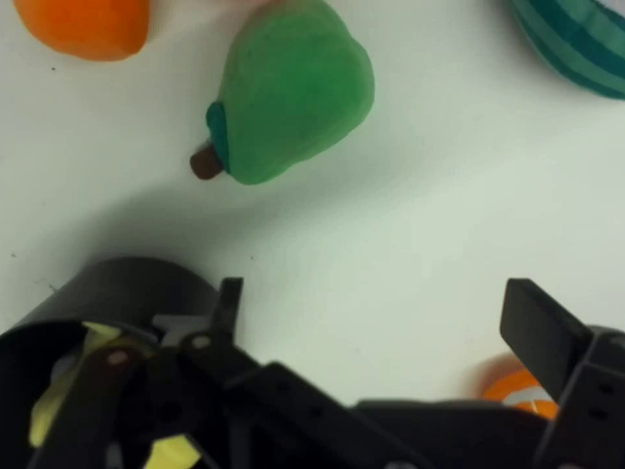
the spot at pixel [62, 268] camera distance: 9.9 inches.
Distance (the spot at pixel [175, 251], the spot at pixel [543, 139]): 7.9 inches.
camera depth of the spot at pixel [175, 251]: 10.0 inches.
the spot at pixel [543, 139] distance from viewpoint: 10.0 inches.
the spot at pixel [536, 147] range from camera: 10.0 inches.
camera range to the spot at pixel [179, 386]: 4.3 inches.
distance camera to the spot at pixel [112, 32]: 7.4 inches.
